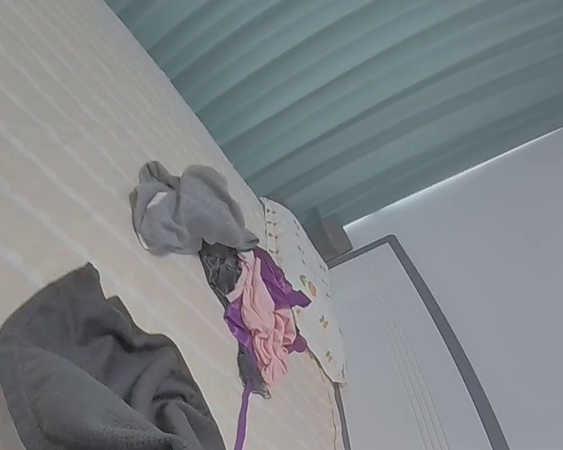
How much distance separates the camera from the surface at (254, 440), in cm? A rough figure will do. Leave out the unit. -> 50
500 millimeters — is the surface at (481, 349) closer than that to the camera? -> No
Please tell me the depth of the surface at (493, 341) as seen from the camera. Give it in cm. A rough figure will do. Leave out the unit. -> 102
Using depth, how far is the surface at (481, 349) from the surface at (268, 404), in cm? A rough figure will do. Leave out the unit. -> 77
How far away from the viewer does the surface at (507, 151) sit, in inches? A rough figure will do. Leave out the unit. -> 74
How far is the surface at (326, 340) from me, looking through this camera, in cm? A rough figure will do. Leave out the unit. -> 108
